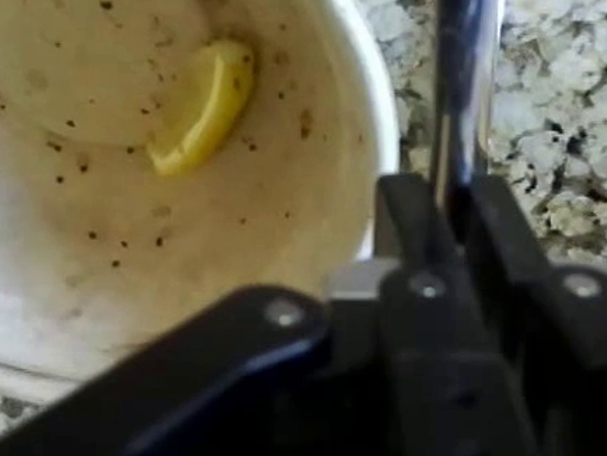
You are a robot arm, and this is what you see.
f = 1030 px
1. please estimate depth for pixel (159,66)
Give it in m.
Estimated at 0.341 m.
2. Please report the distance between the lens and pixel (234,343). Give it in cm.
I'd estimate 11.5 cm.
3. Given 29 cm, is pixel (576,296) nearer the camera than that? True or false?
true
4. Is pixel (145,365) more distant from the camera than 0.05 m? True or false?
true
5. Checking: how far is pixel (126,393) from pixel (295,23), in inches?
Close to 8.7 in.
